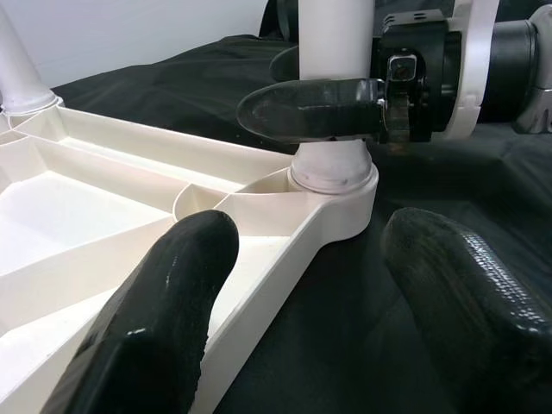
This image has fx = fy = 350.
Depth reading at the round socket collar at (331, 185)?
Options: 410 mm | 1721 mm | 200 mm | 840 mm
200 mm
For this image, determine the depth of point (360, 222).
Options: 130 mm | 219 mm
219 mm
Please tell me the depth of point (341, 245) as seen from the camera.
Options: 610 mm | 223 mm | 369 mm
223 mm
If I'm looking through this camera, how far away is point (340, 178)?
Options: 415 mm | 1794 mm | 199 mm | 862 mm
199 mm
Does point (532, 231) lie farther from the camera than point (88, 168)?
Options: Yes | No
No
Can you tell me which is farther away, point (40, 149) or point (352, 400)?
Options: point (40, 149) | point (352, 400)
point (40, 149)
